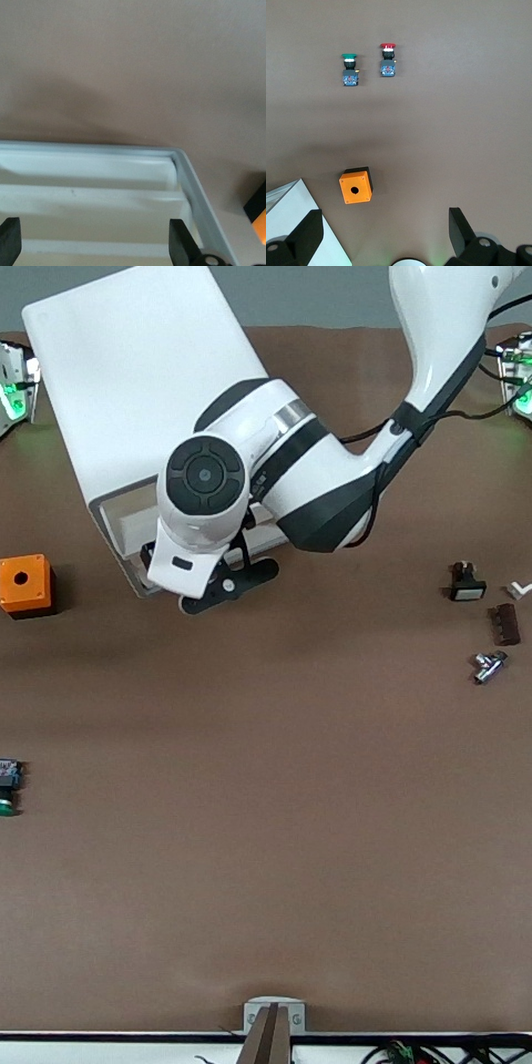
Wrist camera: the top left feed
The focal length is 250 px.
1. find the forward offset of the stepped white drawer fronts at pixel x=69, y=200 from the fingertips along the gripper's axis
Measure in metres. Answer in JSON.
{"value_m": 0.099}
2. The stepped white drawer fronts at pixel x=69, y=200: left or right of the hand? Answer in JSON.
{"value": "left"}
